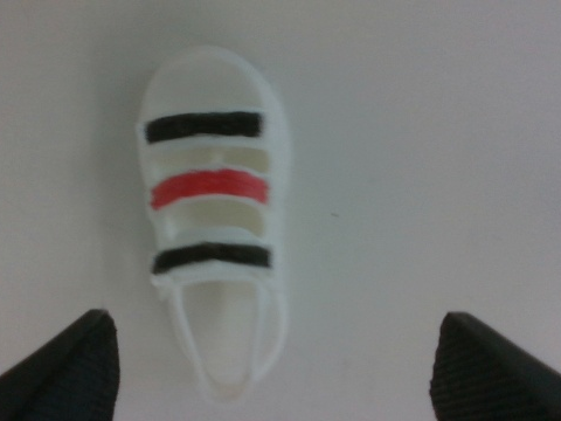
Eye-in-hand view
What depth would a depth sensor at the camera report for the spot at pixel (396, 112)? Answer in m.
Around 0.212 m.
is the camera less than 0.3 m away from the spot at pixel (185, 163)
Yes.
Which one is closer up, the spot at pixel (281, 255) or the spot at pixel (56, 368)?
The spot at pixel (56, 368).
How far does the spot at pixel (408, 167) lie from the point of view of this shot? Answer in m.
Around 0.216 m.
How far away does the spot at pixel (53, 270) sit from the point where this was shot? Answer in m.
Around 0.228 m.
I want to know how far the spot at pixel (108, 43) is from the camera. Answer in m.
Around 0.209 m.
dist the spot at pixel (396, 112) to the spot at pixel (185, 163)? Answer in m.
Around 0.085 m.
